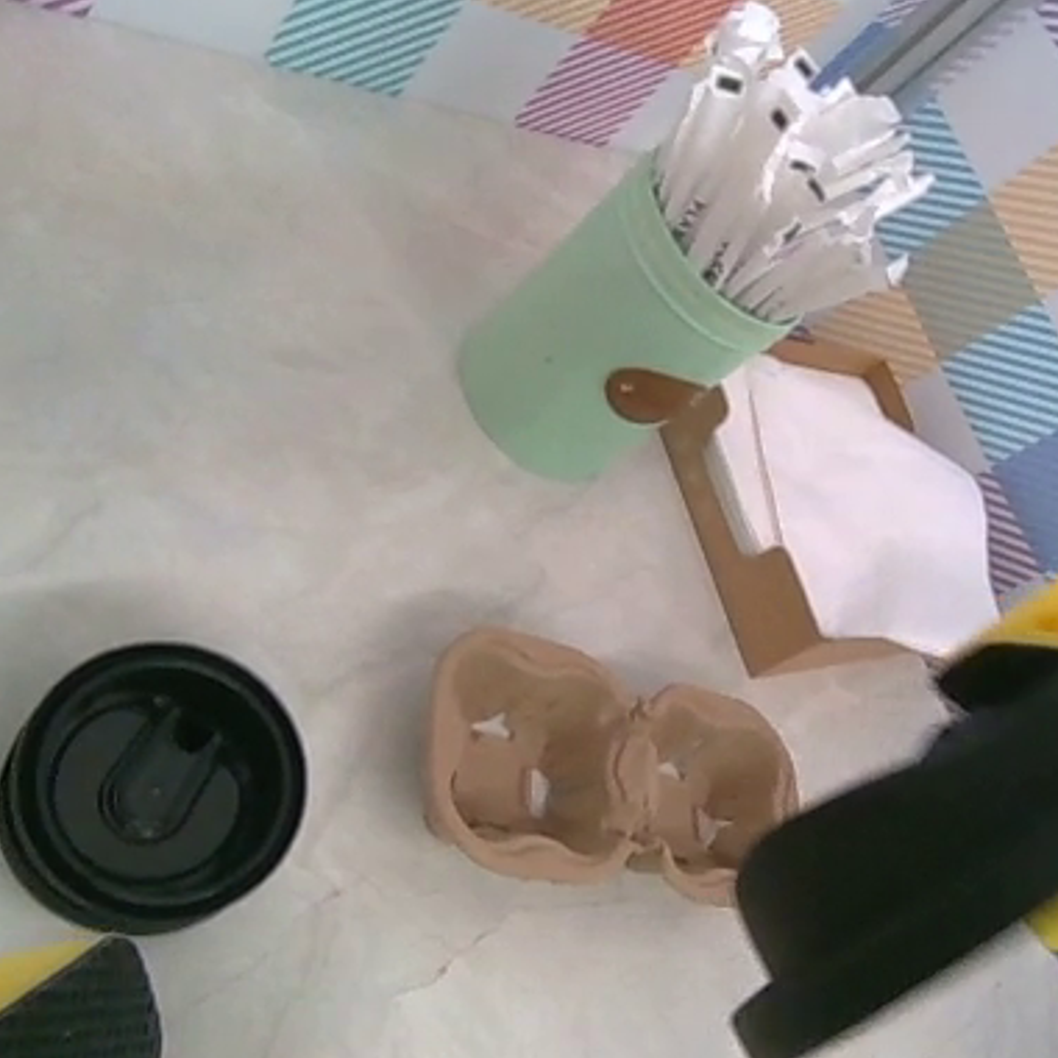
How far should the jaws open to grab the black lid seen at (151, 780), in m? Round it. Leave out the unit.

0.09

